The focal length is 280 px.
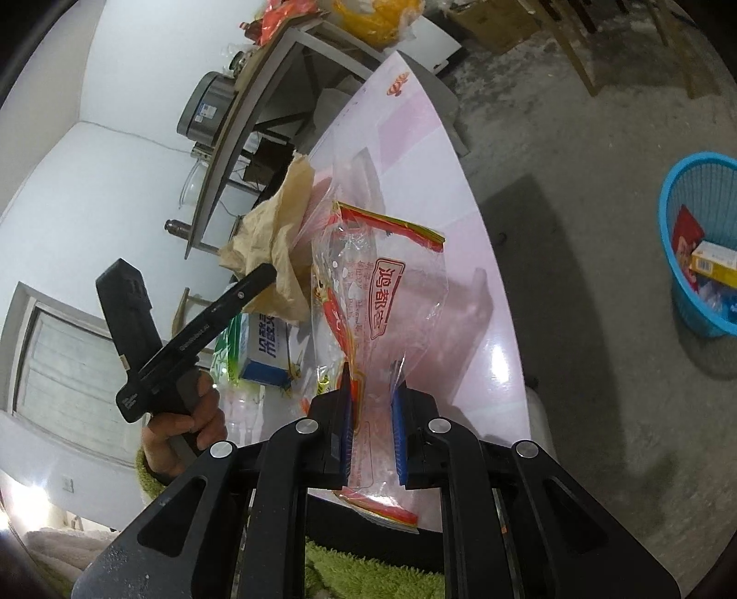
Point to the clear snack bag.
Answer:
(383, 295)

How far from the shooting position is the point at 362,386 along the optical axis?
101 mm

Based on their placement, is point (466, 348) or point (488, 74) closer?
point (466, 348)

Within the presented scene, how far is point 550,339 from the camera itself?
0.494 m

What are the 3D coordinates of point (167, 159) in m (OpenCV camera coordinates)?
(-1.818, -1.254, 1.740)

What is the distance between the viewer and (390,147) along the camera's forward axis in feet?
0.757

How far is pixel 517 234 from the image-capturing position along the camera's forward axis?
618 mm

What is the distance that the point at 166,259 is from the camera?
1.549 m

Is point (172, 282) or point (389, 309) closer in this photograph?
point (389, 309)

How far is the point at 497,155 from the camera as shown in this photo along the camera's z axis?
71.7 cm

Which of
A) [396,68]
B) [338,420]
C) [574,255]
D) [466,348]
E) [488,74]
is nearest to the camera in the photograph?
[338,420]

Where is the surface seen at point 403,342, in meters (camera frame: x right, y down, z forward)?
(0.010, 0.014, 0.104)

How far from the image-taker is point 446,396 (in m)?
0.116

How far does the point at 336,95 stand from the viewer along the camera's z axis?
106.8 cm

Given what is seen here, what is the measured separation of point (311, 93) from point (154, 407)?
5.901ft

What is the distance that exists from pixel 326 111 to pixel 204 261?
130.4cm

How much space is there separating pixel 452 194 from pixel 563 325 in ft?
1.563

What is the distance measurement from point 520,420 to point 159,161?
280.3cm
